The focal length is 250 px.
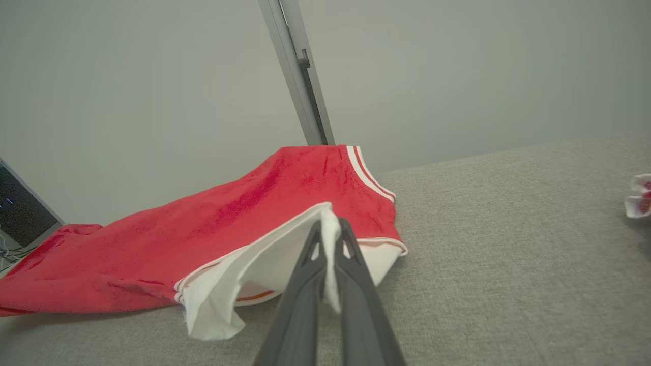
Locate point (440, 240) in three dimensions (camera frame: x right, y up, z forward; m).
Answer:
(0.087, -0.028, 0.187)

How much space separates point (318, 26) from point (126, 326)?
1.808 feet

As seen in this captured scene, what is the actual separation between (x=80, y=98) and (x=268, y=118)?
0.506 metres

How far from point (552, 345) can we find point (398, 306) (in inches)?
2.92

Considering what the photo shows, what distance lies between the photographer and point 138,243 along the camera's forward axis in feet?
0.862

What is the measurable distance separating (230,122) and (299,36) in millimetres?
258

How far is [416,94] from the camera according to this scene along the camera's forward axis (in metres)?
0.531

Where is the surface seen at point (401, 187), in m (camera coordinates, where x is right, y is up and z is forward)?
(0.083, 0.017, 0.272)

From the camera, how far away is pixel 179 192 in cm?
76.8

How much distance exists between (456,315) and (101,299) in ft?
0.907

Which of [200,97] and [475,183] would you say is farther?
[200,97]

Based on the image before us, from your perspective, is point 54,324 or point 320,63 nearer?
point 54,324

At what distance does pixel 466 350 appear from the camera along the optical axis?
0.123 m

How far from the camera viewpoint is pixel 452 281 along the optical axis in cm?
15.6

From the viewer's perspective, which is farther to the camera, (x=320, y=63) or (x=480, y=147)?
(x=480, y=147)

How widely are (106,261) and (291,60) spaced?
0.482m

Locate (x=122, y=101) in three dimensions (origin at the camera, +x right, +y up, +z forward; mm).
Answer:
(-511, 258, 623)

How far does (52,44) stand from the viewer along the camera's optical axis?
557 millimetres

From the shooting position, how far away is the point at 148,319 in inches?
8.07

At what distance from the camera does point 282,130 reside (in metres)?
0.622

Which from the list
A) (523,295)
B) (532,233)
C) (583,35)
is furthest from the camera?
(583,35)

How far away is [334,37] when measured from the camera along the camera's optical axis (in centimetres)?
49.2

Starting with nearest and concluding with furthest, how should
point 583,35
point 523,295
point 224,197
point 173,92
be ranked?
point 523,295 → point 224,197 → point 583,35 → point 173,92
